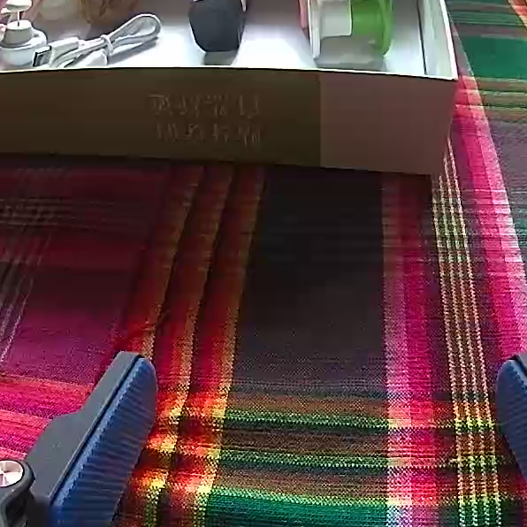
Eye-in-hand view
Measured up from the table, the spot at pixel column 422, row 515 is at 0.0 in.
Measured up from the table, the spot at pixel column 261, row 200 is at 0.0 in.
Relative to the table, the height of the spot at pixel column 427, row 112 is 1.0 in.
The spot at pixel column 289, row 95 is 1.2 in above the table.
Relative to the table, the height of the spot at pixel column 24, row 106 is 1.0 in.
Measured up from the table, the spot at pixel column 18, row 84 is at 1.4 in.
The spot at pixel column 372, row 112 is 1.0 in above the table.
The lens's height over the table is 4.5 in.
